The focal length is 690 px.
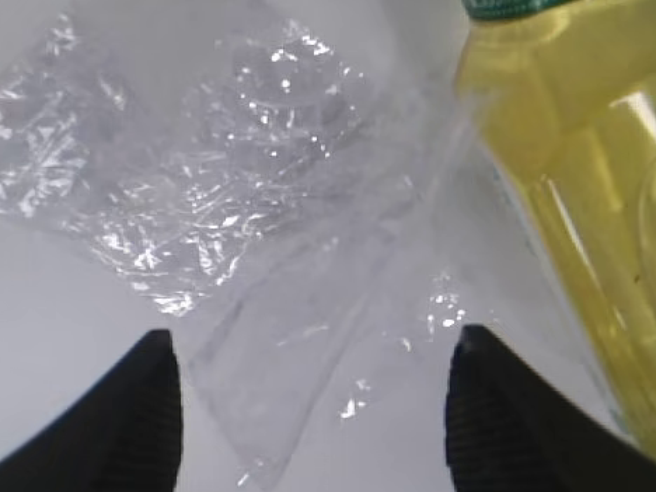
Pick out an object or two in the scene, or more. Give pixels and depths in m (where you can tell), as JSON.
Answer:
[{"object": "crumpled clear plastic sheet", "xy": [215, 173]}, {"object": "yellow bottle", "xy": [595, 173], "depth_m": 0.132}]

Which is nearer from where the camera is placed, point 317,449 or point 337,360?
point 337,360

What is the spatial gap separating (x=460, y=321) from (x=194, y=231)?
0.089m

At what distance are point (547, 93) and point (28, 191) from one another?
14.2 cm

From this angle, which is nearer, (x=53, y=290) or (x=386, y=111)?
(x=386, y=111)

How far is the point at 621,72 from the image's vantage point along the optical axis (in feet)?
0.403

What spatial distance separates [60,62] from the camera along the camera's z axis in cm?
17.3

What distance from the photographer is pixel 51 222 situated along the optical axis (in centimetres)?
19.9

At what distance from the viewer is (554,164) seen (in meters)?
0.132

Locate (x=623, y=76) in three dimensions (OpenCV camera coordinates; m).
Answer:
(0.053, -0.030, 0.123)

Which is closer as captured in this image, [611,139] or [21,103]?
[611,139]

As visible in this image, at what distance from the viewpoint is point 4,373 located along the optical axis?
229 mm

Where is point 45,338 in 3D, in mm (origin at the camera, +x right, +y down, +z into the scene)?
(-90, 29, 222)

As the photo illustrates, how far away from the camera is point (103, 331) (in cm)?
22.1

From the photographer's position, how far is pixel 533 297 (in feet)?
0.717

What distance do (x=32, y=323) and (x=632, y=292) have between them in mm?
173

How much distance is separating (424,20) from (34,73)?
0.330ft

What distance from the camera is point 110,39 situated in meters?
0.171
